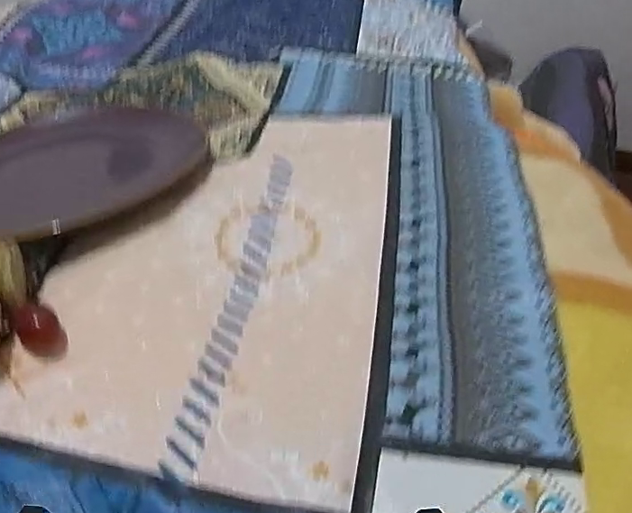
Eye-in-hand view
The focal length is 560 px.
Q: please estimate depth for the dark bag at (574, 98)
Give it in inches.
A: 49.8 in.
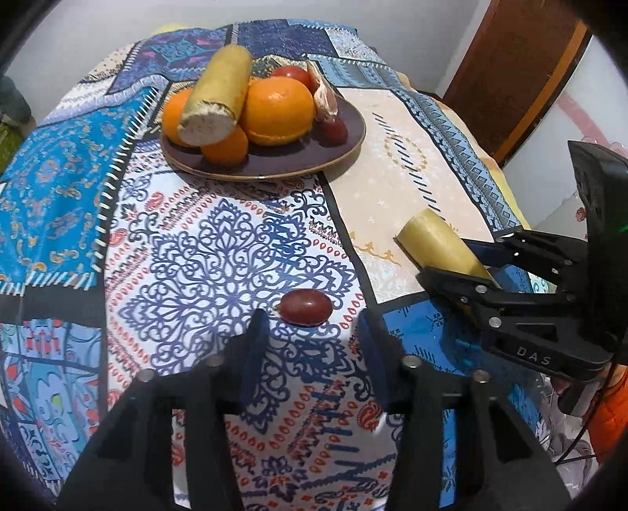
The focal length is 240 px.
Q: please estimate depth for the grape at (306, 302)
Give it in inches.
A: 4.8 in.
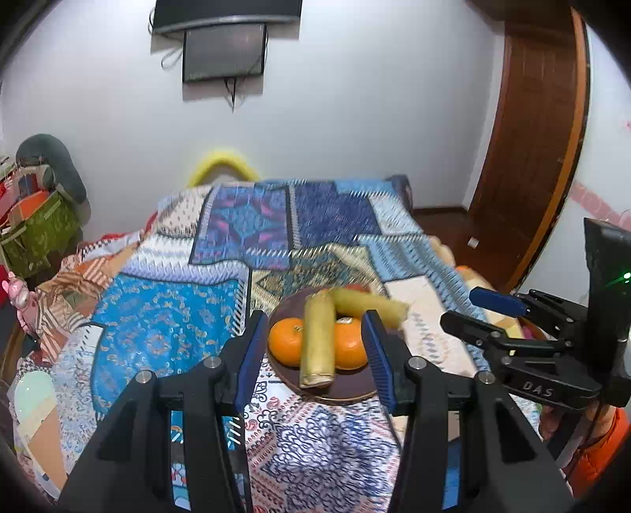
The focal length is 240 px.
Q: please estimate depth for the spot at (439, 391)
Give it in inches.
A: 2.3 in.
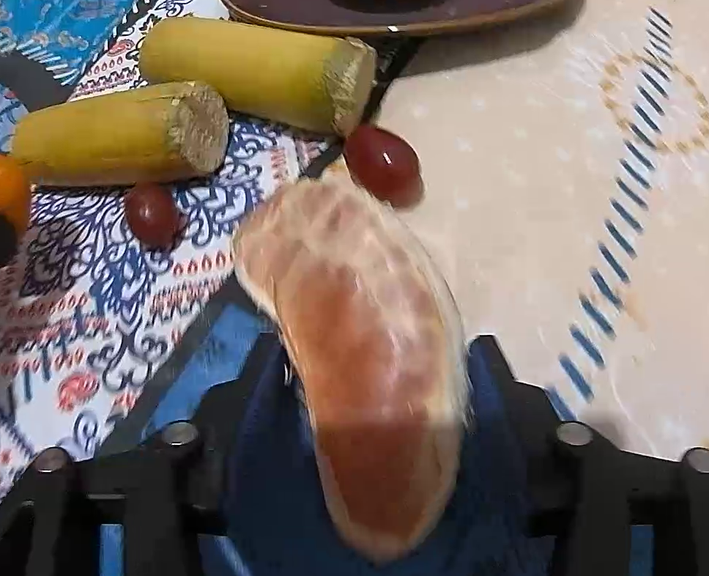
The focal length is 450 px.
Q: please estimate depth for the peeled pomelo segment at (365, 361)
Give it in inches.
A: 4.0 in.
